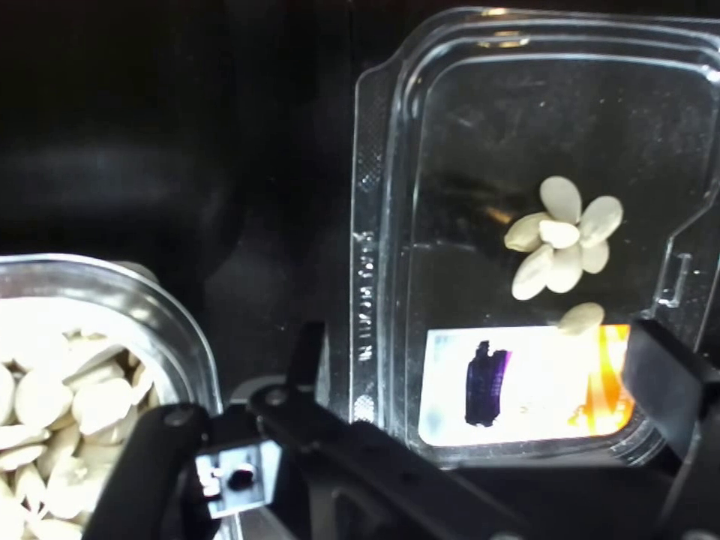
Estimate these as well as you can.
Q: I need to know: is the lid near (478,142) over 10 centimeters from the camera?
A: yes
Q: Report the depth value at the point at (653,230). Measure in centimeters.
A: 20
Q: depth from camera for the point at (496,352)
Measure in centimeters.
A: 21
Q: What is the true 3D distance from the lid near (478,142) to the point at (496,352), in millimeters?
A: 80
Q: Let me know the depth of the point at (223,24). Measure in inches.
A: 6
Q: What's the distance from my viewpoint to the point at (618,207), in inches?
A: 7
